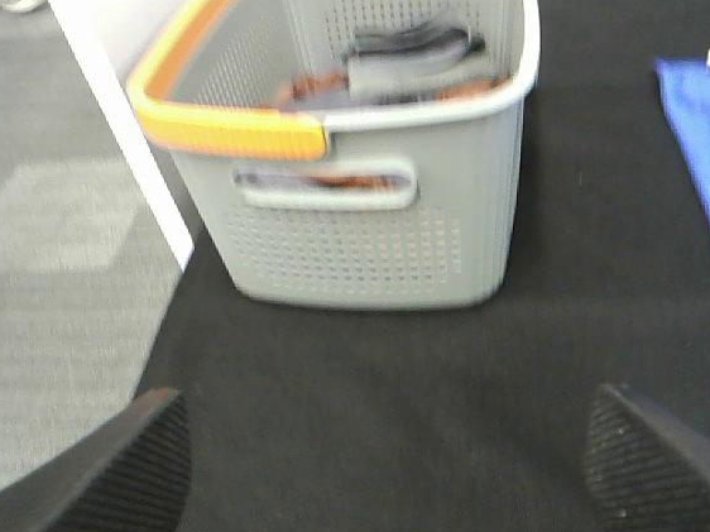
- to point at the orange-trimmed handle at (226, 120) how must the gripper move in left right and up down
A. left: 9.0 cm, down: 2.3 cm B. right: 9.0 cm, up: 2.3 cm C. right: 9.0 cm, down: 2.3 cm D. left: 9.0 cm, up: 2.3 cm
- D.
- What forward distance along the gripper's axis separates the fingertips from the orange-trimmed handle at (226, 120)?
A. 27.1 cm B. 13.0 cm
- A.
